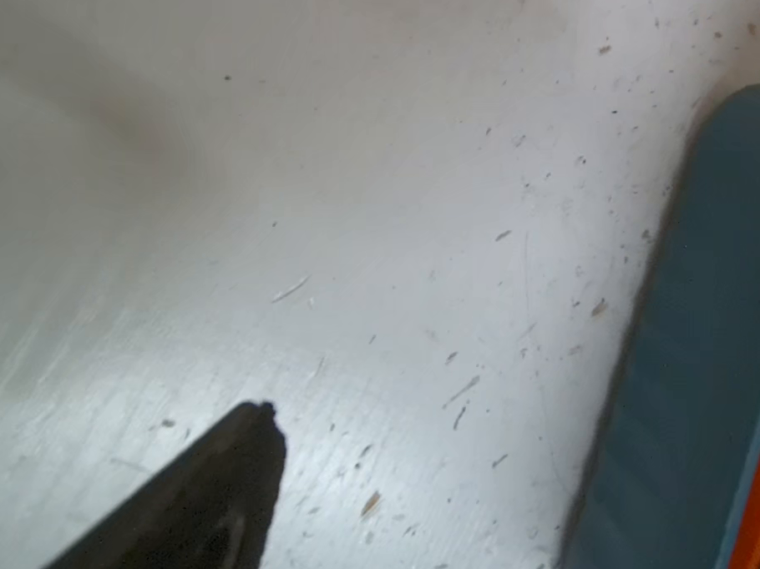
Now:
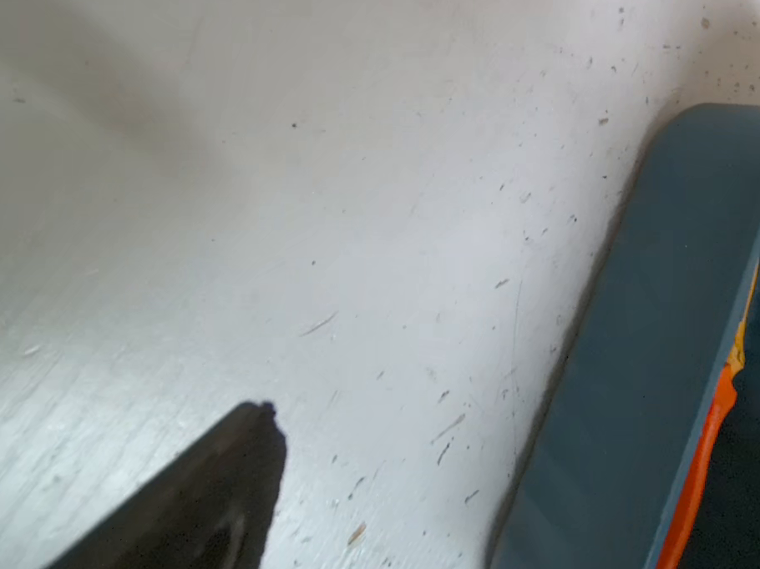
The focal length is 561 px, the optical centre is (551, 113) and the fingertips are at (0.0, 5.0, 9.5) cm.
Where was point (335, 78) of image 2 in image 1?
[267, 23]
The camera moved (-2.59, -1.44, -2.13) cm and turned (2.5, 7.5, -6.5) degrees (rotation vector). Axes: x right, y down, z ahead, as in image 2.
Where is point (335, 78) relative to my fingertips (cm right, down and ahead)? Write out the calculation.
In image 1: (267, 23)
Lens distortion: small
Without the rotation = (267, 23) rotated by (-2.5, -7.5, 6.5) degrees = (182, 4)
Disparity in x = 182 - 335 = -153 px
Pixels from centre = 182 - 551 = -369 px
Depth = (focal length * move right - pixels from centre * move ahead) / disparity = (561 * (-2.59) - (-369) * (-2.13)) / (-153) = (-1452.99 - 785.97) / (-153) = -2238.96 / (-153) = 14.6 cm
Right of the camera = (x - centre x) * depth / focal length = (335 - 551) * 14.6 / 561 = -5.6 cm
Down from the camera = (y - centre y) * depth / focal length = (78 - 113) * 14.6 / 561 = -0.9 cm
Offset = (right, down, depth) - fingertips = (-5.6, -0.9, 14.6) - (0.0, 5.0, 9.5) = (-5.6, -5.9, 5.1) cm
Between the fingers? no
